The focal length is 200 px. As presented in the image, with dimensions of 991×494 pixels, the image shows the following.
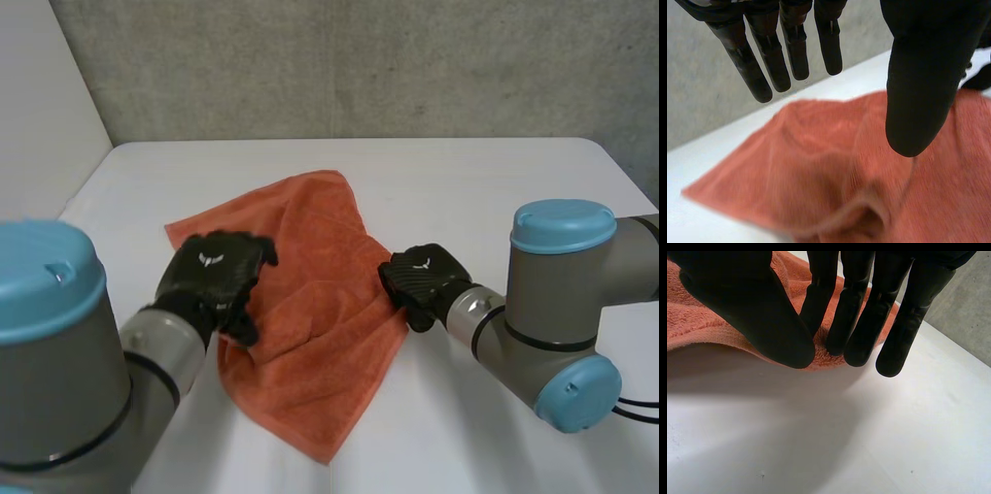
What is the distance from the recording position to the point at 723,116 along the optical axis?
68.0 cm

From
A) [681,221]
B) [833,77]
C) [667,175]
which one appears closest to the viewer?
[681,221]

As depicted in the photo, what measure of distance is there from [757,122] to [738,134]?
0.07 metres

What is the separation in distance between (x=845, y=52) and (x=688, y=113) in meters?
0.61

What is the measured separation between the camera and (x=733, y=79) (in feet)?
2.17

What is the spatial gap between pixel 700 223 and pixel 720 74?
47.3 cm

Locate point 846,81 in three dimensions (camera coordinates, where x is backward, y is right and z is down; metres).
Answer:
(-0.670, 0.059, -0.140)

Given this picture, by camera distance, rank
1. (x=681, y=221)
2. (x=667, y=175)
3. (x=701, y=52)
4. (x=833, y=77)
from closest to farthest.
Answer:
1. (x=681, y=221)
2. (x=667, y=175)
3. (x=701, y=52)
4. (x=833, y=77)

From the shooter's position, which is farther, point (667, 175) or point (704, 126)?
point (704, 126)

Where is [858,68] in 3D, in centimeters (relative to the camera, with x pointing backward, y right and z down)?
(-79.5, 11.5, -22.1)

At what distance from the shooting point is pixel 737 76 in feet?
2.17

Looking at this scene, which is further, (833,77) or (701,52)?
(833,77)

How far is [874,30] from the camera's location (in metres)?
0.84

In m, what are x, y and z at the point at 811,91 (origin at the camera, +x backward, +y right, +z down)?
(-0.711, -0.066, -0.112)

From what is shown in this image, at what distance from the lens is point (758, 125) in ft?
1.96

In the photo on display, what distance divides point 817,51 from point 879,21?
31.6cm

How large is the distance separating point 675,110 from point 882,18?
2.795ft

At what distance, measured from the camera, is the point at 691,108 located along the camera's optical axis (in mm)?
632

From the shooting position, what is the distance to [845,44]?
2.635 ft

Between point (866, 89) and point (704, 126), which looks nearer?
point (866, 89)

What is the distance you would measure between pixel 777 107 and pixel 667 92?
12.82 inches

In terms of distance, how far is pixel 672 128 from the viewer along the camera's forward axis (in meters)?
0.62

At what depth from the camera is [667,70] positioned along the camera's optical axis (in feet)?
1.90
